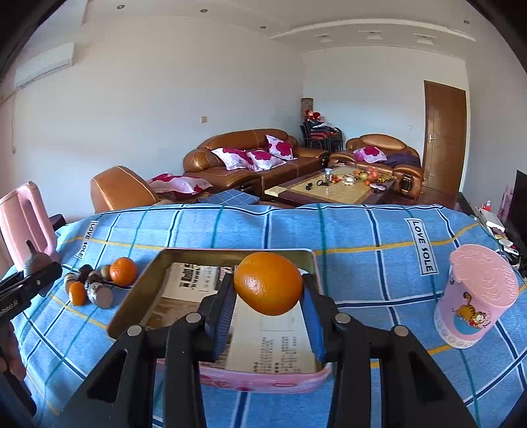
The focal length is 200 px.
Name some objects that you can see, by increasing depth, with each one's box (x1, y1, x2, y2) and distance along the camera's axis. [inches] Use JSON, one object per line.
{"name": "folded newspaper", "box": [144, 263, 317, 374], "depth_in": 7.0}
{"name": "pink rectangular tin box", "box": [108, 248, 332, 394], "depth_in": 7.4}
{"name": "brown leather sofa", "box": [90, 166, 160, 213], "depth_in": 36.6}
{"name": "pink floral pillow", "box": [149, 173, 212, 199], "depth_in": 53.1}
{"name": "wooden coffee table", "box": [264, 166, 395, 206], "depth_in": 59.5}
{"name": "pink floral pillow", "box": [212, 148, 253, 171], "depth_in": 84.4}
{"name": "brown leather sofa", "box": [183, 129, 329, 196], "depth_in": 87.2}
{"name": "pink floral pillow", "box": [246, 150, 286, 172], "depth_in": 94.1}
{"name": "pink floral pillow", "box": [353, 146, 387, 163], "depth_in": 109.5}
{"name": "brown leather sofa", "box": [328, 134, 423, 199], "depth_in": 111.3}
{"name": "pink floral pillow", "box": [266, 135, 295, 160], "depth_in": 113.0}

